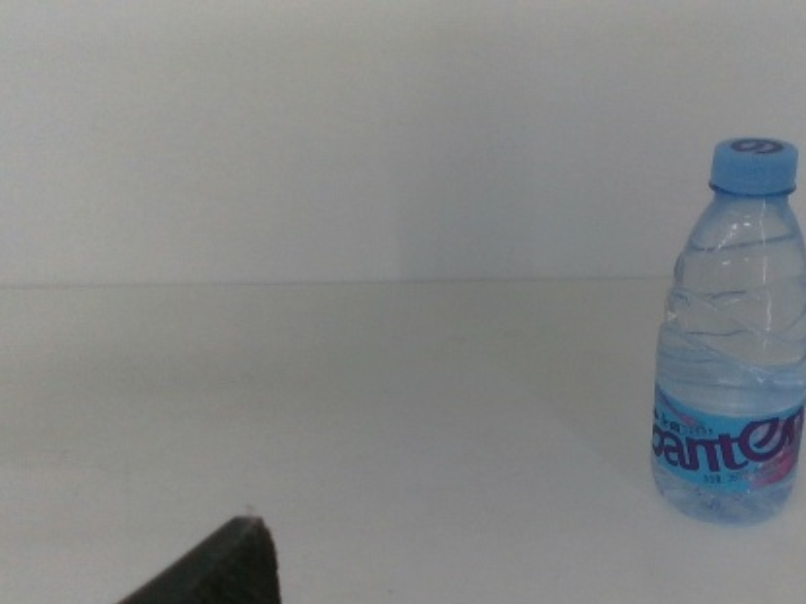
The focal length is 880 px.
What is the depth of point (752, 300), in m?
0.36
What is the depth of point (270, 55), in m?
0.57
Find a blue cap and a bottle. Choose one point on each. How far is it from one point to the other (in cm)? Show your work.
Blue cap: at (756, 162), depth ≈ 33.5 cm
Bottle: at (735, 366), depth ≈ 36.5 cm
Offset in the image plane ≈ 7.8 cm
Depth offset = 36.5 - 33.5 = 3.0 cm
Distance = √(offset in the image plane² + depth offset²) = √(7.8² + 3.0²) = 8.4 cm
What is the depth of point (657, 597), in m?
0.36
